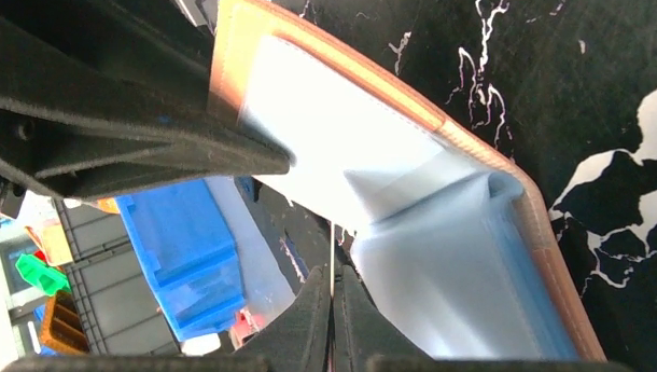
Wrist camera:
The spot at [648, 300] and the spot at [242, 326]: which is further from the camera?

The spot at [242, 326].

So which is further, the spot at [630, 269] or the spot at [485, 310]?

The spot at [485, 310].

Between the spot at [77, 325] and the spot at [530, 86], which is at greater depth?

The spot at [77, 325].

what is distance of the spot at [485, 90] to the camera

11.9 cm.

